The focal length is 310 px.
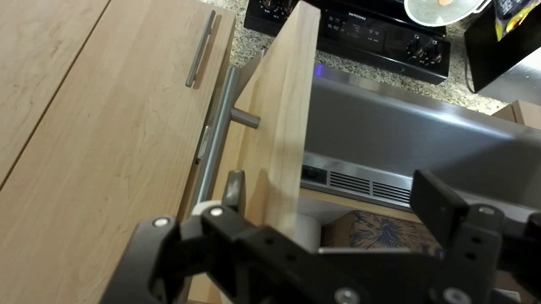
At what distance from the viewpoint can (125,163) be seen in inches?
19.89

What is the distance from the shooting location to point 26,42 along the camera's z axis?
54.1 centimetres

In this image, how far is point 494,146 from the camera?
571 millimetres

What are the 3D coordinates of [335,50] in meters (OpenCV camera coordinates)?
(0.223, -0.363, 1.098)

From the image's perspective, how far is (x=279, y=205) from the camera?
0.144 meters

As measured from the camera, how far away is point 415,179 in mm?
160

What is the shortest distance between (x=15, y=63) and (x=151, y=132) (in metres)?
0.251

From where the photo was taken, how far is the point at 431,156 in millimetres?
592

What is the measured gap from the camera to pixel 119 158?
50.6 centimetres

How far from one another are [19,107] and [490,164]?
838mm

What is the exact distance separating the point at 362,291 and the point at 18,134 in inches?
22.99

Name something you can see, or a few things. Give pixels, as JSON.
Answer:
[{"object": "slim silver bar handle", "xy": [218, 134]}]

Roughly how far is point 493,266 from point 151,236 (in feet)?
0.324

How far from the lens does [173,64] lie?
60.3cm

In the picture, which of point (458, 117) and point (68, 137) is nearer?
point (68, 137)

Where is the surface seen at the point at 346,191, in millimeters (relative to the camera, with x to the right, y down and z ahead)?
(139, 73, 585)

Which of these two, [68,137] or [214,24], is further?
[214,24]
